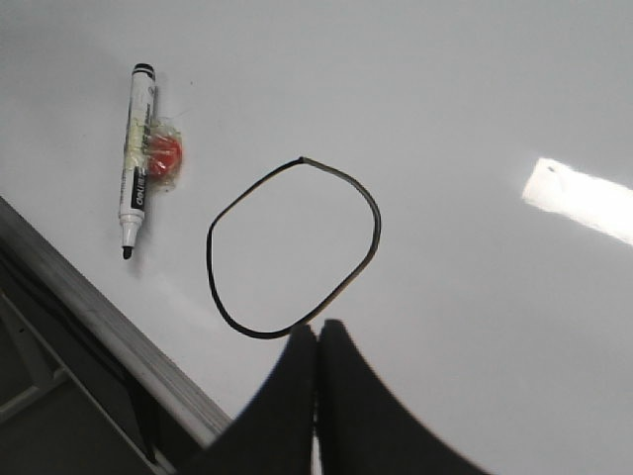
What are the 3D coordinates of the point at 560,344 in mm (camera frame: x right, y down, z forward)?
(112, 55, 228)

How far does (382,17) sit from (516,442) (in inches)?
10.08

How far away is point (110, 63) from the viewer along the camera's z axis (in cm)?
38.4

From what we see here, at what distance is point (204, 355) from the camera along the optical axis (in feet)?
0.919

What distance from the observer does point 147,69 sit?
1.099 feet

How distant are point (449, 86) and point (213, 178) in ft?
0.519

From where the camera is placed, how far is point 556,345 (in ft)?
0.749

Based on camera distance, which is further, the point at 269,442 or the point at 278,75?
the point at 278,75

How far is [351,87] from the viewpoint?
0.306m

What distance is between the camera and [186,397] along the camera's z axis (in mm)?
268

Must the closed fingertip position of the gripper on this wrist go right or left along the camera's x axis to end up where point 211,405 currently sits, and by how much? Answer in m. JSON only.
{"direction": "left", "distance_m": 0.061}

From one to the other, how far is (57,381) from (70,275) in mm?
914

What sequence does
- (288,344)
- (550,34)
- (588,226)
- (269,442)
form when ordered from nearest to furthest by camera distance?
(269,442) < (288,344) < (588,226) < (550,34)

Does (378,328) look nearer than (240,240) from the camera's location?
Yes

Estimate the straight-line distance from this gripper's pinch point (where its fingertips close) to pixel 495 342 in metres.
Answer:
0.148

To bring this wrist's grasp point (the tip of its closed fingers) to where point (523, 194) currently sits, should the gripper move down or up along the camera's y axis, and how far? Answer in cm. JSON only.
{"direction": "up", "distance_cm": 4.9}

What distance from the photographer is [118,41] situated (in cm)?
38.9

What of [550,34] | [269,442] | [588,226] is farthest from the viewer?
[550,34]

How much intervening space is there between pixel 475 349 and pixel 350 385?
174mm

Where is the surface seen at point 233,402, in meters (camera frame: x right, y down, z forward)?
(-0.047, 0.096, 0.266)

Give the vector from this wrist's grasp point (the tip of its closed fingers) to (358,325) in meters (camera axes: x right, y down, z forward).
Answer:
(0.020, 0.021, 0.143)

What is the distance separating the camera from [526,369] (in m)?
0.229

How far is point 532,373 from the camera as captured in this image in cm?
22.8

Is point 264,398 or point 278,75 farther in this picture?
point 278,75

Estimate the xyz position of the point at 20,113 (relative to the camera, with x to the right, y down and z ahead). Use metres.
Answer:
(-0.246, -0.093, 0.400)

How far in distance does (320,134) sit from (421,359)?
5.79 inches
